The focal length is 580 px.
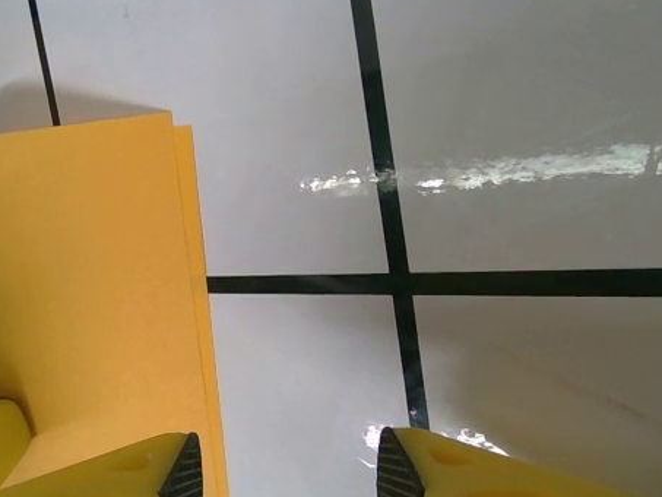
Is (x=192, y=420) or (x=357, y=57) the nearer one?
(x=357, y=57)

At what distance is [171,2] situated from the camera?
0.121 metres

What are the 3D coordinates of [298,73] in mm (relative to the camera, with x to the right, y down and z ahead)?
(-6, -32, 107)

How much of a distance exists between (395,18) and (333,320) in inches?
2.20

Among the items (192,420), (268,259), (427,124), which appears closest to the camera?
(427,124)

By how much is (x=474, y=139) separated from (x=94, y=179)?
95 millimetres

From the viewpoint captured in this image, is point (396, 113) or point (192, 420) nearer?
point (396, 113)

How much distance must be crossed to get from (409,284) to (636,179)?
0.038m

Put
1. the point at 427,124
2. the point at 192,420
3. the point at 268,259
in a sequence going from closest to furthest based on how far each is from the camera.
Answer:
the point at 427,124
the point at 268,259
the point at 192,420

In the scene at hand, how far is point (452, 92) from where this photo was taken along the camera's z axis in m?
0.092

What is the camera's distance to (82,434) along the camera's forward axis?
0.504 feet

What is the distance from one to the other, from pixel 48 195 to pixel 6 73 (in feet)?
0.159

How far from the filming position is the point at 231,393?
0.443 feet

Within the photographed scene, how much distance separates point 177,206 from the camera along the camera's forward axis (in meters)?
0.132

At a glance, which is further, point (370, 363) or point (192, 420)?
point (192, 420)

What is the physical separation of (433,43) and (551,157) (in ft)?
0.083

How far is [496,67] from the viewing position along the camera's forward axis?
87 mm

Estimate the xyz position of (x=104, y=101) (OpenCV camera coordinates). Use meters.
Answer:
(-0.057, -0.037, 0.140)

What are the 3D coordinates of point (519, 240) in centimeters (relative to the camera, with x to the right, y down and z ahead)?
(2.9, -0.1, 9.1)

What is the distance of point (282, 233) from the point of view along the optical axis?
0.382ft

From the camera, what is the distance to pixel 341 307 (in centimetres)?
11.2

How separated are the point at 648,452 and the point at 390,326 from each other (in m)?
0.043

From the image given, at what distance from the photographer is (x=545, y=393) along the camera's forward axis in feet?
0.306
